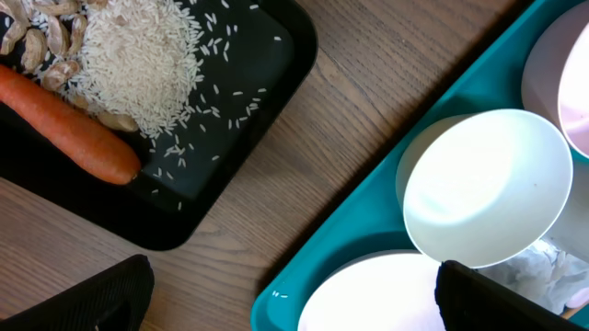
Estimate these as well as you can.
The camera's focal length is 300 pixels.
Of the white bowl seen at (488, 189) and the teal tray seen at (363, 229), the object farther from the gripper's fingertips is the white bowl.
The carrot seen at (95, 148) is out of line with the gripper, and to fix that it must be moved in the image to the right.
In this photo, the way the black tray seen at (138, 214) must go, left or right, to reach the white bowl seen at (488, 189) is right.
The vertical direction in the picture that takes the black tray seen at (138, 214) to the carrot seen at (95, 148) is up.
